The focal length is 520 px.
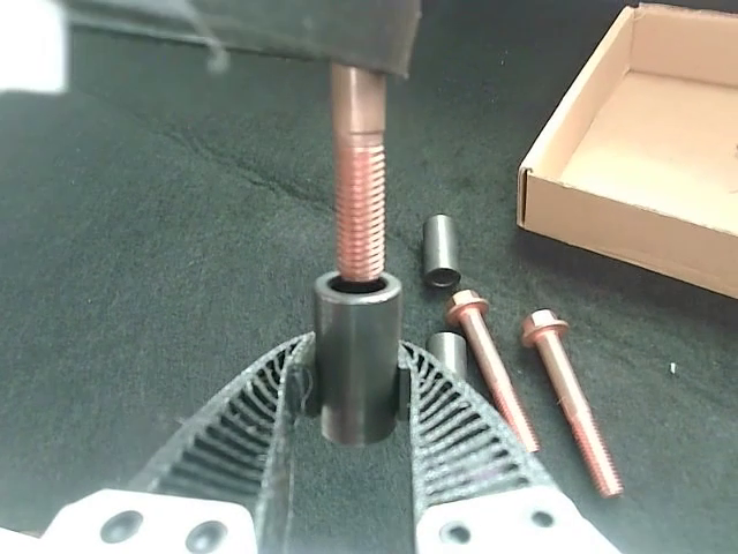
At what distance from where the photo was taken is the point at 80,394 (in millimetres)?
266

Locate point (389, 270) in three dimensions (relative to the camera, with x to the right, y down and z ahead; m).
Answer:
(0.013, 0.001, 0.273)

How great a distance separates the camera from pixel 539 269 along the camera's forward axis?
260 mm

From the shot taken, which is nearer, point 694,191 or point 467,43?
point 694,191

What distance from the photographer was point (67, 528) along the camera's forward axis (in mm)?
71

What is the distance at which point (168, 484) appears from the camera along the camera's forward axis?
82mm

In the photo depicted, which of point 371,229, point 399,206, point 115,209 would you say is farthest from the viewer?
point 115,209

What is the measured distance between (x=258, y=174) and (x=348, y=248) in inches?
9.49

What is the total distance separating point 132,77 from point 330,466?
388 millimetres

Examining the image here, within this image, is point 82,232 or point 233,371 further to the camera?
point 82,232

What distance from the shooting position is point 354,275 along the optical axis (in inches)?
4.65

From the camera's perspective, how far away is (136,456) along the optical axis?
239 mm

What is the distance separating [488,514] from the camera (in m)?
0.078

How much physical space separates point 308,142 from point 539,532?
308mm

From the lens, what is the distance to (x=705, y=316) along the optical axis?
0.750 feet

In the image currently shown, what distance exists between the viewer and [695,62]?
29.8 cm

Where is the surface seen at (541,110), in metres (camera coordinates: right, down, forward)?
(0.108, -0.097, 0.321)

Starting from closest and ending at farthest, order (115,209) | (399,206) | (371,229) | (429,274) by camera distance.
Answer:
1. (371,229)
2. (429,274)
3. (399,206)
4. (115,209)

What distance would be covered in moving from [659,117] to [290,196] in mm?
216

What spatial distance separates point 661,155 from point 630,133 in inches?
0.90

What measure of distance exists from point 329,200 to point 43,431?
190 millimetres

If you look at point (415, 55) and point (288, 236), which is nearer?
point (288, 236)

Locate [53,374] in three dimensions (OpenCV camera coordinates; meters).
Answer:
(-0.163, 0.055, 0.277)
